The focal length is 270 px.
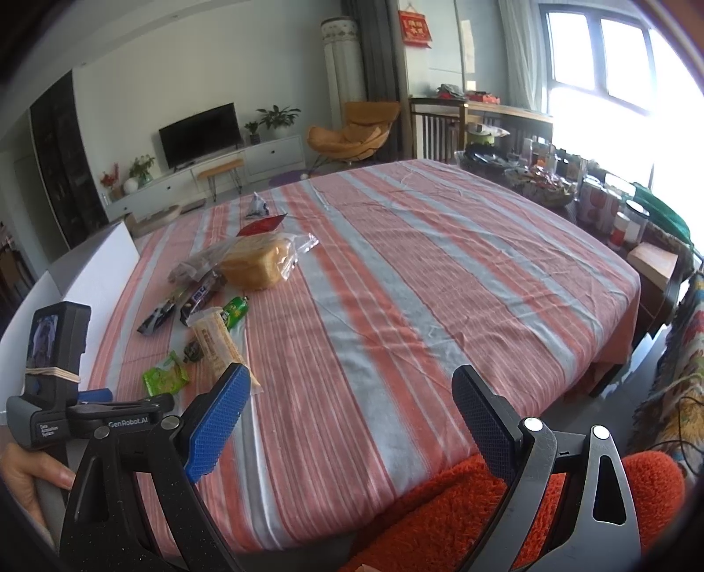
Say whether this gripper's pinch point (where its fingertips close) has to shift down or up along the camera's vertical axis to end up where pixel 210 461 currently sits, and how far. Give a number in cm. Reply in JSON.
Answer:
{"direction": "down", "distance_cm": 1.9}

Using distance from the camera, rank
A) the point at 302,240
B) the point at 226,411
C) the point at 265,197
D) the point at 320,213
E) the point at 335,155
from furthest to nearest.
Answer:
1. the point at 335,155
2. the point at 265,197
3. the point at 320,213
4. the point at 302,240
5. the point at 226,411

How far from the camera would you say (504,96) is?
88.47 inches

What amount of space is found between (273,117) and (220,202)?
108.1 centimetres

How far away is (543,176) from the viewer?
600mm

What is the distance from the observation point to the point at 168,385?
219 millimetres

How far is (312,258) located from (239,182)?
266.1 cm

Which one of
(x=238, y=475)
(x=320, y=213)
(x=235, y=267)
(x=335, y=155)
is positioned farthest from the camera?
(x=335, y=155)

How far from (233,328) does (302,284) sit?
10.1cm

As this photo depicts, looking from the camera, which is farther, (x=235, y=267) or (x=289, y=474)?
(x=235, y=267)

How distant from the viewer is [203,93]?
1.992 meters

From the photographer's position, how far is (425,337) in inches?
9.97

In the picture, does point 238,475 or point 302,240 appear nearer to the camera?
point 238,475

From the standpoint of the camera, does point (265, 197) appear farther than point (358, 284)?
Yes

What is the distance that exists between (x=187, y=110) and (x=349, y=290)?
307.7cm

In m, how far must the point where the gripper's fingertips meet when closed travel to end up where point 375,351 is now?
0.122

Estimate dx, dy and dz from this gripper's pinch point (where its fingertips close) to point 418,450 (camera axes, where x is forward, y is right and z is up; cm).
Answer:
(4.1, 5.0, -8.0)

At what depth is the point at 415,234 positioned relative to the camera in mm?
405

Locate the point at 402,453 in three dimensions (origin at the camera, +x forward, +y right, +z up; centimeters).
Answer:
(17.0, 4.0, -11.8)

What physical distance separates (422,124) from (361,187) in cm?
204.8

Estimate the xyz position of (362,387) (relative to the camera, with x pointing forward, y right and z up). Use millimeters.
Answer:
(220, 12, -81)

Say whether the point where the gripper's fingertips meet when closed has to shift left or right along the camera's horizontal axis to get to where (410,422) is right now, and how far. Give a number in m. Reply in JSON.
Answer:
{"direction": "right", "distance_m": 0.047}

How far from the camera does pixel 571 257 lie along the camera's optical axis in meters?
0.323

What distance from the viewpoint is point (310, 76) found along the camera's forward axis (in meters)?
2.272

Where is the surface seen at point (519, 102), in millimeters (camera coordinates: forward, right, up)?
(2084, 1974, 2180)

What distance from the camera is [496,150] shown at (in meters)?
0.838

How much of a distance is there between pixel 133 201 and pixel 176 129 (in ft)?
2.980
